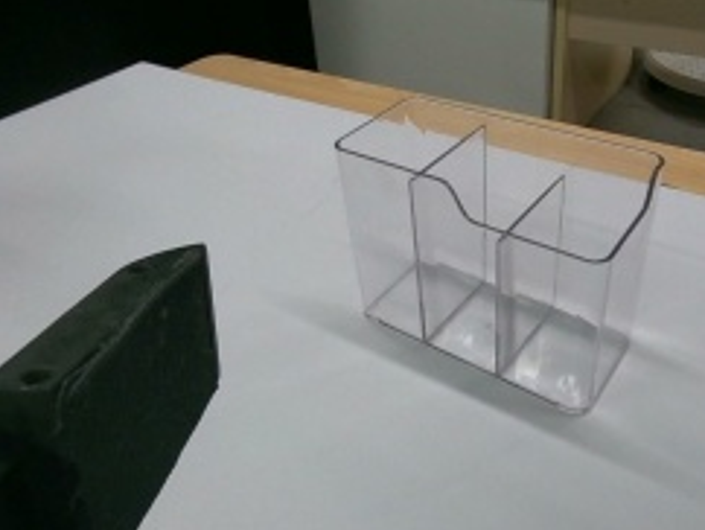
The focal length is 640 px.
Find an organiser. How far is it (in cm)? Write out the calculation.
Position in the image: (502, 202)
Edge pixels: (460, 357), (508, 117)
Size in pixels = sqrt((508 - 460)**2 + (357 - 117)**2) = 245 px
Physical size ~ 11.2 cm
Distance = focal length * physical size / size in pixels = 640 * 11.2 / 245 = 29.3 cm
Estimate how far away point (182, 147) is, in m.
0.509
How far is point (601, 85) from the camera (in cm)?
183.4
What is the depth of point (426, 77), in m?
1.742
